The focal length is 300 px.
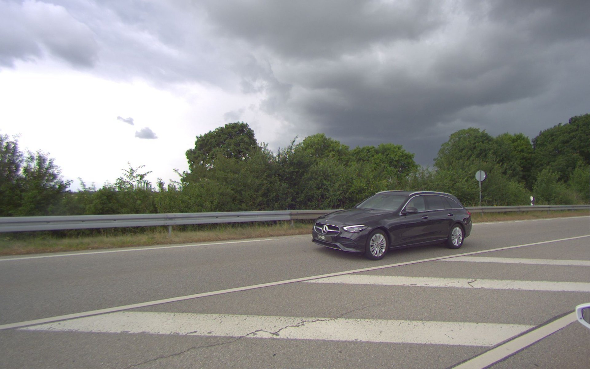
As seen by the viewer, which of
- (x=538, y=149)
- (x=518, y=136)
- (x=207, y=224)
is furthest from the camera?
(x=518, y=136)

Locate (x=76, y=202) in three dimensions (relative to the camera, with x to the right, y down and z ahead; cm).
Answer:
(-648, 44, 889)

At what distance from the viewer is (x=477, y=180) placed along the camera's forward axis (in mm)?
17908

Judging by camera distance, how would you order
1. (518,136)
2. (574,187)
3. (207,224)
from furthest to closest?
(518,136)
(574,187)
(207,224)

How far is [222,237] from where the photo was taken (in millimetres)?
8494

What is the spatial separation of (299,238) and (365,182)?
7235 millimetres

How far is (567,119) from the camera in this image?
1740 inches

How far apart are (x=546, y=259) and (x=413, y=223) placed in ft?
9.24

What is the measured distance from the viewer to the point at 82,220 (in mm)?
7390

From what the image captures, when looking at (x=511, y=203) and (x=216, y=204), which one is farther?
(x=511, y=203)

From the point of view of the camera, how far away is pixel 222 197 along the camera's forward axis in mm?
11109

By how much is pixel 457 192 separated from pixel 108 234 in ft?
57.4

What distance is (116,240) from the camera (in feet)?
24.8

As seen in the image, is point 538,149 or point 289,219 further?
point 538,149

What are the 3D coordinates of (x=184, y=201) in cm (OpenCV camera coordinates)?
(-398, 52, 1071)

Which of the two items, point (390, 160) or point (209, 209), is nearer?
point (209, 209)

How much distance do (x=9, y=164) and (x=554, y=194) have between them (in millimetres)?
33549

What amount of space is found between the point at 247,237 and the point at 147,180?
4710mm

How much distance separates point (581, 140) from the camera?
38911 mm

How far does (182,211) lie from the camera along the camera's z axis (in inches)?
416

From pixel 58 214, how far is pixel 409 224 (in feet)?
27.2

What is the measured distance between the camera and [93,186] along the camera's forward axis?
31.1 feet

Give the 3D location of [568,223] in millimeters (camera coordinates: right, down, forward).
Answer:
(12532, 1644, 14007)
